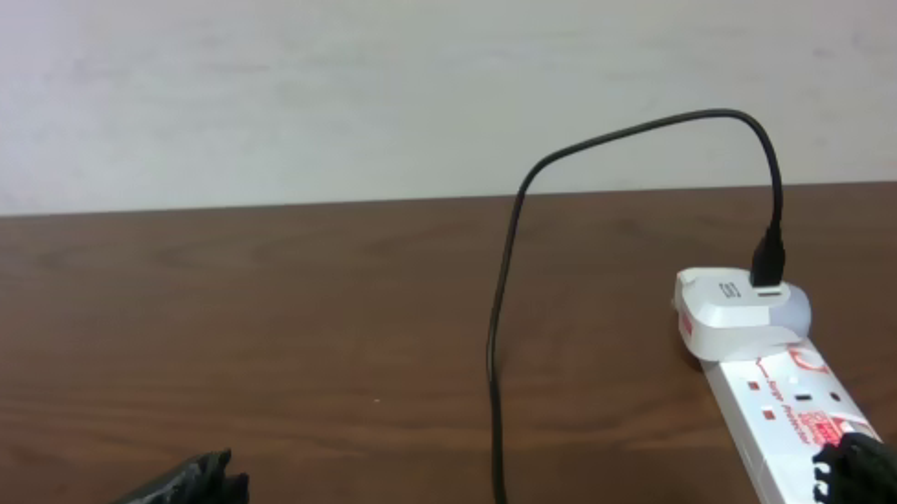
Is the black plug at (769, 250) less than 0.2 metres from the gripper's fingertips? no
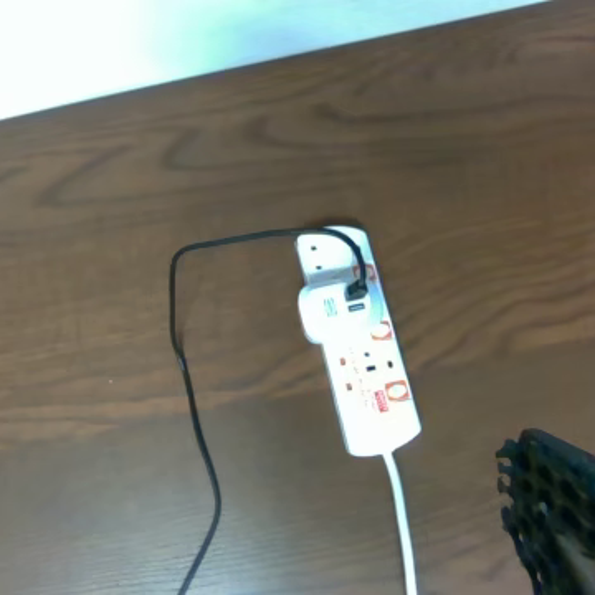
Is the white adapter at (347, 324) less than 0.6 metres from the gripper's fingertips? yes
